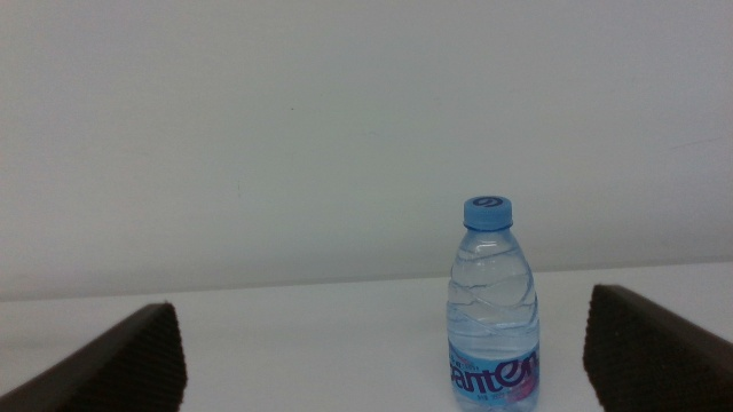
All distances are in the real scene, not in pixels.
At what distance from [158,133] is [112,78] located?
0.077 meters

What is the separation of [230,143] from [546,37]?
0.374 metres

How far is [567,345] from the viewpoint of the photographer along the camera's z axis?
46.3cm

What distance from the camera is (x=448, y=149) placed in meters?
0.605

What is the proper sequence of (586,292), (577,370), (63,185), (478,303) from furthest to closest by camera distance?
1. (63,185)
2. (586,292)
3. (577,370)
4. (478,303)

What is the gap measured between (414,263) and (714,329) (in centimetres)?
31.7

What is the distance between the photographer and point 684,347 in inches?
3.60

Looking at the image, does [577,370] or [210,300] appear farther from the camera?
[210,300]

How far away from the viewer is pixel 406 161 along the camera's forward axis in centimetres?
61.3

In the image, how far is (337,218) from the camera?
0.642 meters

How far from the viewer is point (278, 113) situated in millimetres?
601

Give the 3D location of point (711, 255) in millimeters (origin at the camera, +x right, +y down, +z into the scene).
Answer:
(430, 58, 632)

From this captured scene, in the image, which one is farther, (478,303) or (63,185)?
(63,185)

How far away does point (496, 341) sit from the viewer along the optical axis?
34.6cm

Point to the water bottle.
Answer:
(493, 303)

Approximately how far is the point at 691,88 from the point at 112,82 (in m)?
0.647

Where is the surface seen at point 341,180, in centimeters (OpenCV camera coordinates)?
(-2.1, -3.4, 62.5)

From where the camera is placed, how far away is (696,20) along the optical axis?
1.782ft
